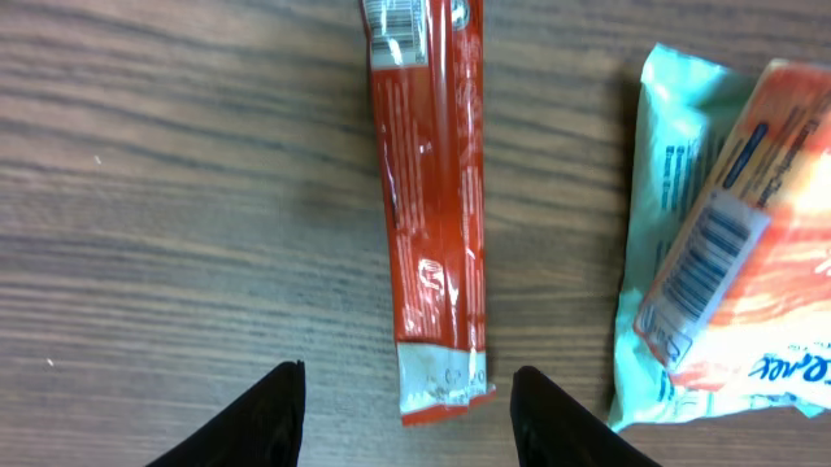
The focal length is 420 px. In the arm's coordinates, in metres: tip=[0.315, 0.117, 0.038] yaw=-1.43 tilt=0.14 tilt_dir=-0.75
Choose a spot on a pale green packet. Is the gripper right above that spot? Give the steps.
Pale green packet: at (694, 91)
Going straight down, the gripper lands at: (400, 319)
Offset right in the picture ≈ 0.073 m
Offset up in the picture ≈ 0.063 m
Picture right, in the arm's axes = (cos(yaw), sin(yaw)) = (cos(-1.43), sin(-1.43)) = (0.140, -0.990)
Picture up, in the arm's axes = (-sin(yaw), cos(yaw)) = (0.990, 0.140)
Move = offset right * picture right + offset up * picture up = 0.073 * (0.140, -0.990) + 0.063 * (0.990, 0.140) = (0.073, -0.063) m
Goal = tip + move = (0.315, 0.117) + (0.073, -0.063) = (0.388, 0.054) m
Distance to move = sqrt(0.073^2 + (-0.063)^2) = 0.096 m
Lined up (within 0.02 m)? 0.096 >= 0.02, so no
